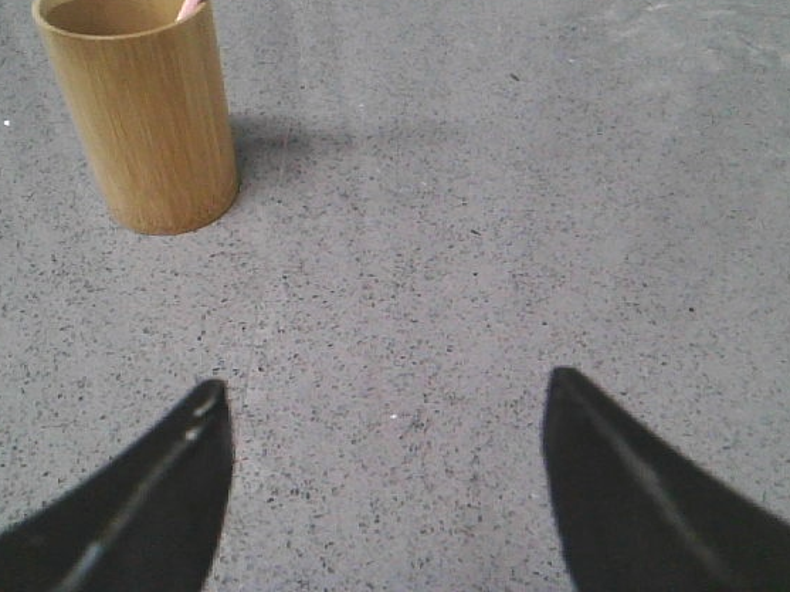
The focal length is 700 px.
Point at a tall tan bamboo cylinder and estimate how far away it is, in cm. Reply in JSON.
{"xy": [139, 74], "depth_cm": 32.9}
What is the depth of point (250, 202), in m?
0.430
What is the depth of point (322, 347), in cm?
35.7
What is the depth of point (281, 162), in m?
0.458
